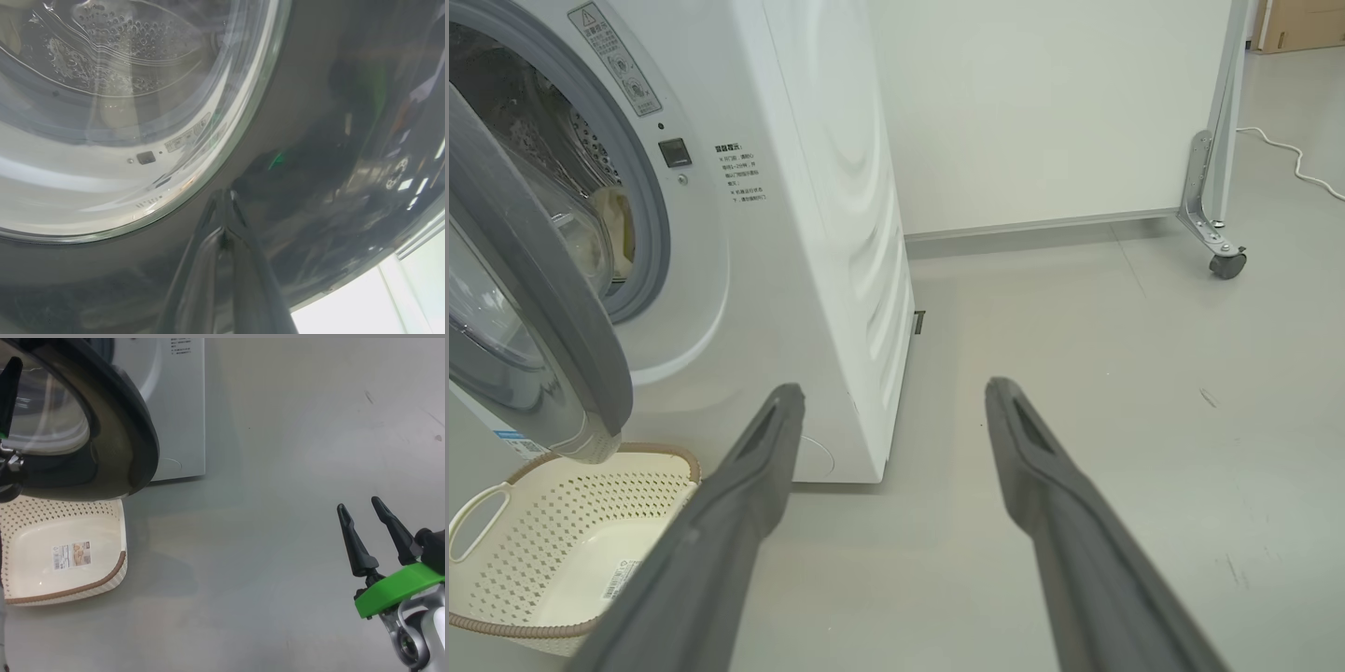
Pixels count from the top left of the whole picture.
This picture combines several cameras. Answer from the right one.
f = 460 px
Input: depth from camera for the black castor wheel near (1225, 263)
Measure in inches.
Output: 33.6 inches
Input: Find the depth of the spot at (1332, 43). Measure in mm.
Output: 2033 millimeters
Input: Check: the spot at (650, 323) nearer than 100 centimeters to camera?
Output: yes
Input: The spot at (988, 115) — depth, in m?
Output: 0.885 meters
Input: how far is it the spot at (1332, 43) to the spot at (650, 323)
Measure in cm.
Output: 307.3 centimeters
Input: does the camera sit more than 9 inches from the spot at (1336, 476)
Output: yes
